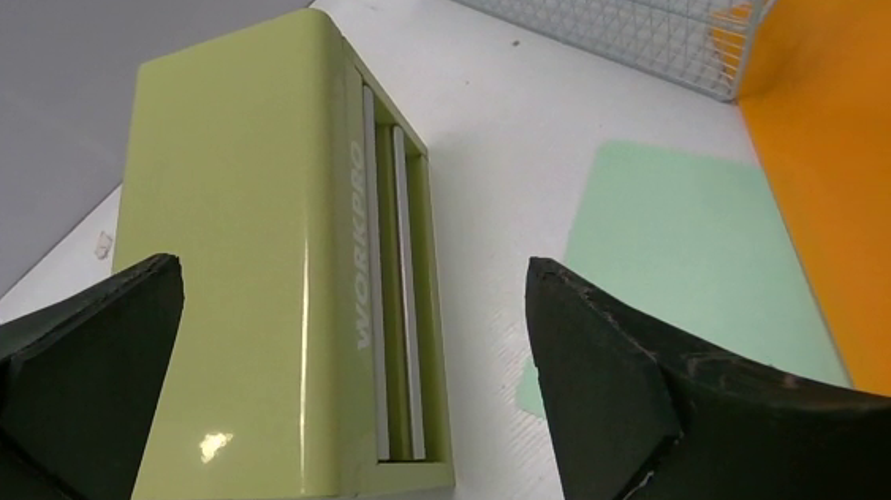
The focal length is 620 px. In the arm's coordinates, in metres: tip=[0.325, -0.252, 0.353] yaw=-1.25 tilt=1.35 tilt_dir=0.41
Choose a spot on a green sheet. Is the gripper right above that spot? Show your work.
Green sheet: at (678, 233)
Where the gripper would land: (540, 420)
Gap right in the picture ≈ 0.110 m
Gap up in the picture ≈ 0.122 m
Picture right, in the arm's axes = (cos(yaw), sin(yaw)) = (cos(-1.25), sin(-1.25)) = (0.315, -0.949)
Picture up, in the arm's axes = (-sin(yaw), cos(yaw)) = (0.949, 0.315)
Move = gap right * picture right + gap up * picture up = 0.110 * (0.315, -0.949) + 0.122 * (0.949, 0.315) = (0.150, -0.066) m
Goal = tip + move = (0.325, -0.252) + (0.150, -0.066) = (0.475, -0.318) m
Length of the move = sqrt(0.150^2 + (-0.066)^2) = 0.164 m
Lined up (within 0.02 m)? 0.164 >= 0.02, so no
